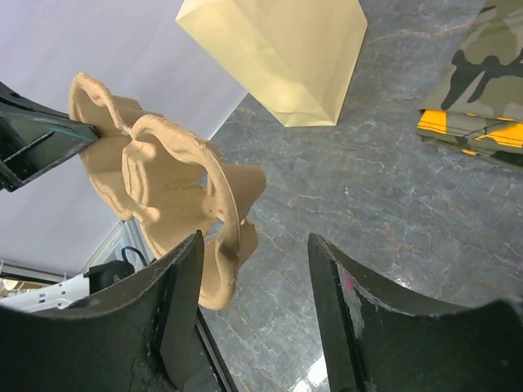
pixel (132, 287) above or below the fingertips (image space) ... Below.
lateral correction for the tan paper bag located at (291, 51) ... Right 1.8 in.
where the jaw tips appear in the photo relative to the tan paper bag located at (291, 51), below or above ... Below.
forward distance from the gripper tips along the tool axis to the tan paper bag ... 13.5 in.
